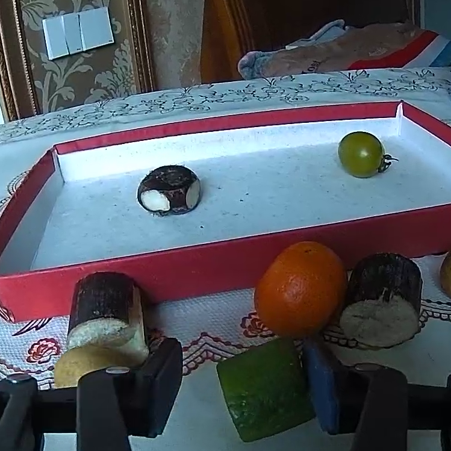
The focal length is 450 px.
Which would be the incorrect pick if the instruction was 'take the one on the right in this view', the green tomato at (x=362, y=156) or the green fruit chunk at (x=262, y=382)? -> the green fruit chunk
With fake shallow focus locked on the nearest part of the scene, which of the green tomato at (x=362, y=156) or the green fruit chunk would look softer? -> the green tomato
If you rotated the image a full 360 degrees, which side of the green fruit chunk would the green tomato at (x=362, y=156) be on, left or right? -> right
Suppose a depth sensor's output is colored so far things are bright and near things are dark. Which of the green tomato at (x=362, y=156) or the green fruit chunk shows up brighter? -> the green tomato
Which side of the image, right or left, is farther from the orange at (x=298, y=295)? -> left
